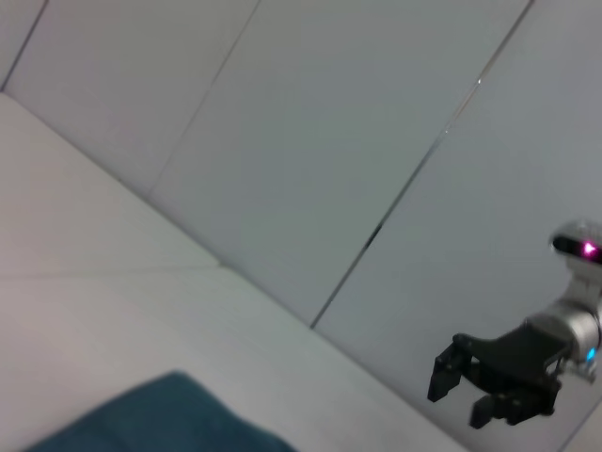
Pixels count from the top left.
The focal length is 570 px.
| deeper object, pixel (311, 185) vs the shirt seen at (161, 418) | Pixel (311, 185) |
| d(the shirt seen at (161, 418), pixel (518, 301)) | 52 centimetres |
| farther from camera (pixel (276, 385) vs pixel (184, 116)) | Pixel (184, 116) |
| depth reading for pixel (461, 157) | 81 centimetres |
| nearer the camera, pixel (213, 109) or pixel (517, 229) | Pixel (517, 229) |
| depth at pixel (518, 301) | 78 centimetres |
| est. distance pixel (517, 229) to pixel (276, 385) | 39 centimetres |
